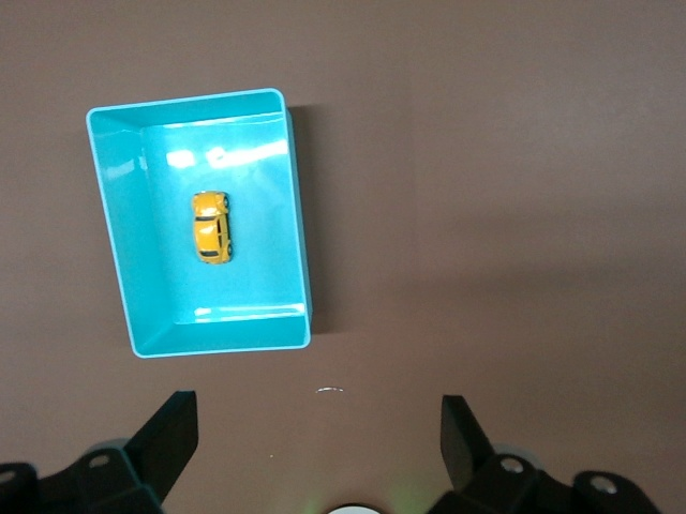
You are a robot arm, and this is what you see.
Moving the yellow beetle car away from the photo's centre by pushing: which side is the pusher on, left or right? right
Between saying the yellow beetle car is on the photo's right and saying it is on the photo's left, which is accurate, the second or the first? the second
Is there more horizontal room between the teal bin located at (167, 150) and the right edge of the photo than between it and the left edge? yes
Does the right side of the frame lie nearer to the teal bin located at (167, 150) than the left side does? no
